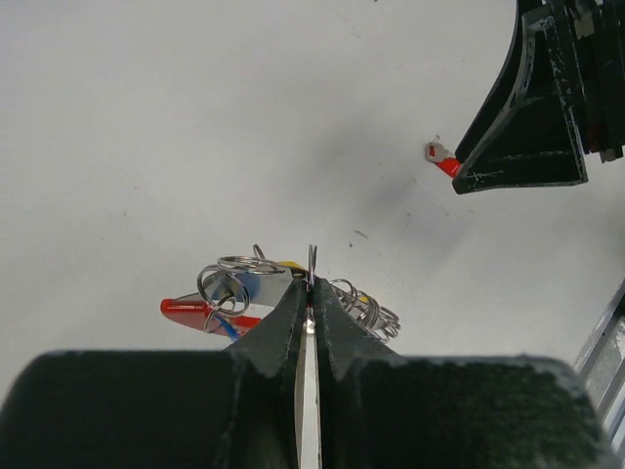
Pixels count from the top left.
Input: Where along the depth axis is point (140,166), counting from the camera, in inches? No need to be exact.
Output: ~14 inches.
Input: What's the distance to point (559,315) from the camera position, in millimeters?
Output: ~381 millimeters.
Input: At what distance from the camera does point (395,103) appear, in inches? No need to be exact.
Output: ~17 inches.
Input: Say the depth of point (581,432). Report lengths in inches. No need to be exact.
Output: ~1 inch.
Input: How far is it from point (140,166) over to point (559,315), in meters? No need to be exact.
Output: ~0.44 meters.
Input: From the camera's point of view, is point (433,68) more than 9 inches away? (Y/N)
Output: Y.
